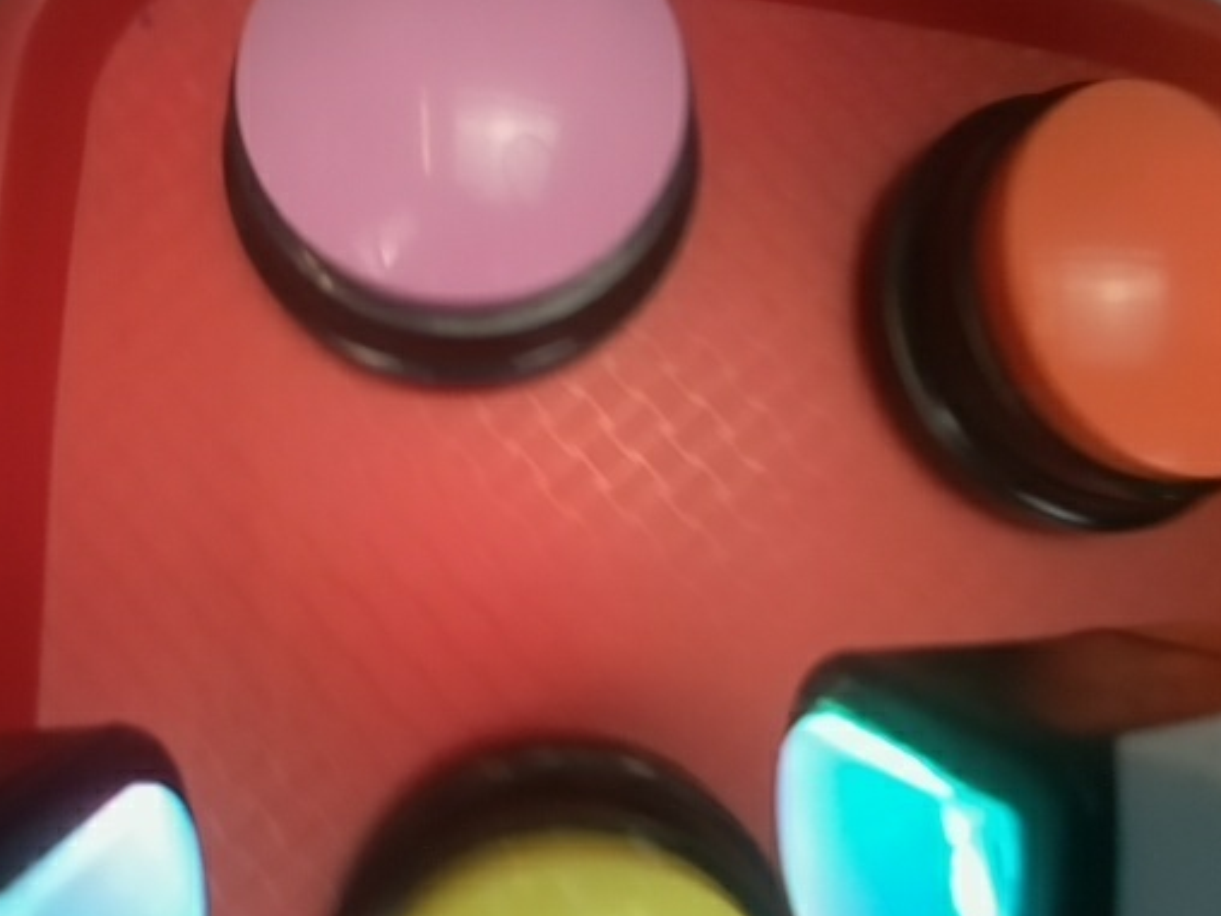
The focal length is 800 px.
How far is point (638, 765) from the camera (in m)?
0.14
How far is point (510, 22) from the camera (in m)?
0.12
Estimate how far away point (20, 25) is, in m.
0.14
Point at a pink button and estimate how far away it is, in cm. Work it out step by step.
Location: (460, 73)
Opposite edges: (236, 106), (688, 106)
Size in the image = 688 - 236 = 452 px
True size ≈ 6.9 cm
Distance = focal length · true size / size in the image = 800 · 6.9 / 452 = 12.2 cm
